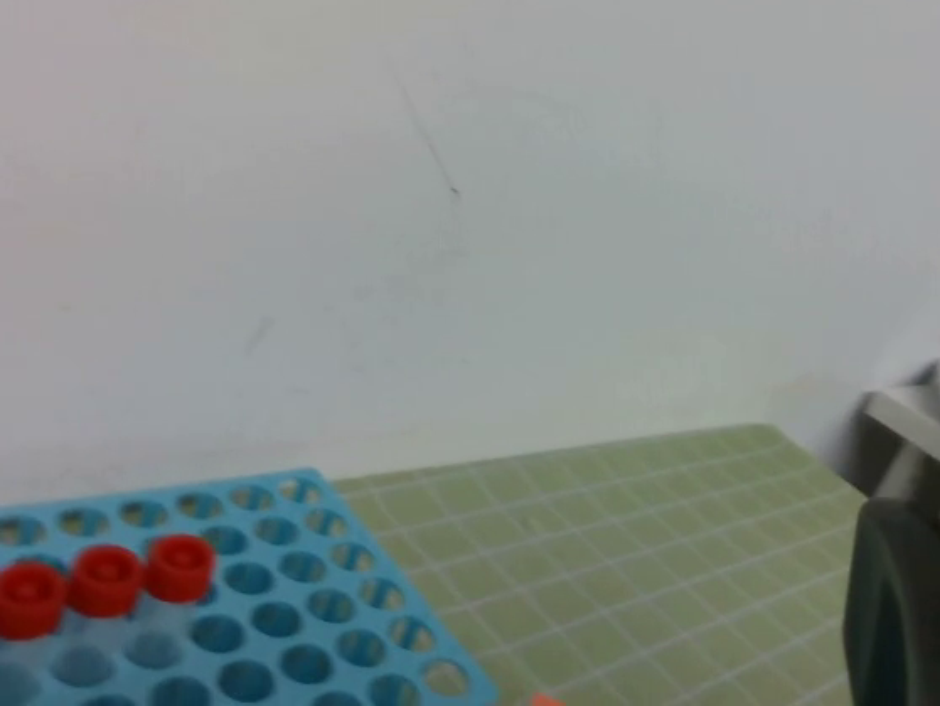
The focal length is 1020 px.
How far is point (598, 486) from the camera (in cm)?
85.2
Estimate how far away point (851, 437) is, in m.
1.21
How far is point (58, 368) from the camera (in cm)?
55.4
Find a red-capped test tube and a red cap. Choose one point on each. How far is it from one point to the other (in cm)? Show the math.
Red-capped test tube: at (181, 558), depth ≈ 45.7 cm
Red cap: at (106, 578), depth ≈ 44.4 cm
Gap across the image ≈ 2.7 cm
Depth gap = 45.7 - 44.4 = 1.3 cm
Distance = √(gap across the image² + depth gap²) = √(2.7² + 1.3²) = 3.0 cm
